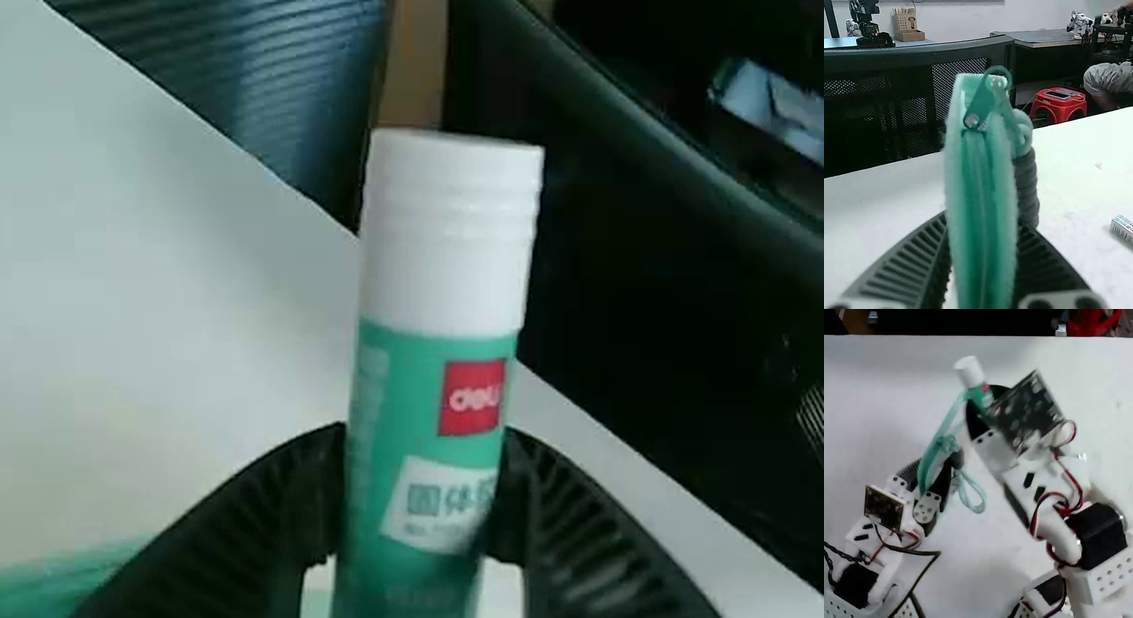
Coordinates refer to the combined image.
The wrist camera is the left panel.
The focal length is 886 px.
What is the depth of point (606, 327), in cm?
61.8
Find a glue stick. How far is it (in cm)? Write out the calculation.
Location: (432, 410)
Opposite edges: (345, 450), (498, 470)
Size in the image = sqrt((498 - 345)^2 + (470 - 450)^2) = 154 px
Actual size ≈ 2.1 cm
Depth = focal length * actual size / size in the image = 886 * 2.1 / 154 = 12.1 cm
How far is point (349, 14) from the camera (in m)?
1.318
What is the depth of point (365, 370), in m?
0.120
